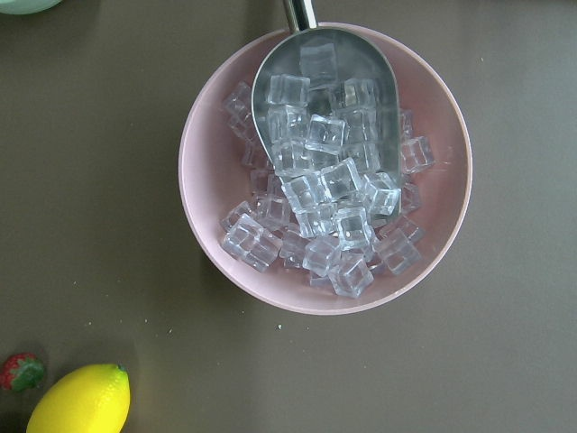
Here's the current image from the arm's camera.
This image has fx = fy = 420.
What's the z-distance of the pink ice bowl at <213, 171> from the camera (cm)? Reply in plain English. By my estimate, the pink ice bowl at <213, 171> is 32.4 cm from the camera.
the depth at point <49, 237> (cm)? Reply in plain English. The estimated depth of point <49, 237> from the camera is 38.1 cm.
What's the camera's distance to point <493, 190> (cm)? Reply in plain English. The camera is separated from point <493, 190> by 37.9 cm.
Between the pink ice bowl at <213, 171> and point <235, 192>, how far is it (cm)? Reply in plain English. The segment joining point <235, 192> and the pink ice bowl at <213, 171> has a length of 3.5 cm.
What is the depth value of point <300, 324> (cm)? Reply in plain English. From the viewpoint of this photo, point <300, 324> is 37.6 cm away.
How far is point <451, 188> from me, looking through this camera (cm)? Reply in plain English. From the viewpoint of this photo, point <451, 188> is 30.1 cm away.
Camera-to-point <539, 198> range (cm)? Reply in plain English. The depth at point <539, 198> is 37.9 cm.
Tell me the distance from the viewpoint to point <235, 192>. In cm, please. Reply in plain English. From where the picture was taken, point <235, 192> is about 35.3 cm away.
